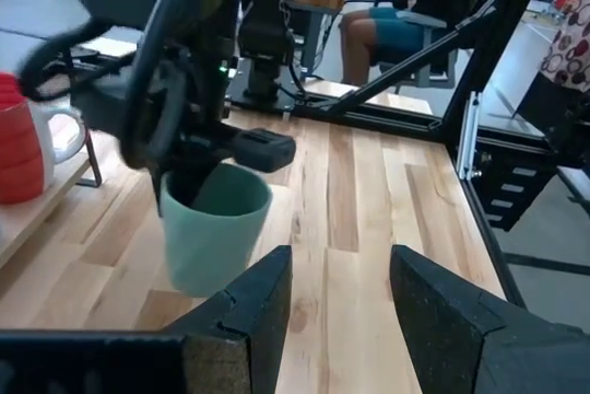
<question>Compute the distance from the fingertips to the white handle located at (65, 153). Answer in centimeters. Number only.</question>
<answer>37.1</answer>
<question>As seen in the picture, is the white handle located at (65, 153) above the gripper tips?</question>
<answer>yes</answer>
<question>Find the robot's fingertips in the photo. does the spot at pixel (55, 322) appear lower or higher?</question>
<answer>lower</answer>
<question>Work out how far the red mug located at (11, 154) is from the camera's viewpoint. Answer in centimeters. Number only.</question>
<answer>30.8</answer>
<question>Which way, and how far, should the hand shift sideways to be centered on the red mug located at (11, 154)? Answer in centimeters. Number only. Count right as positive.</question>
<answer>-27.7</answer>
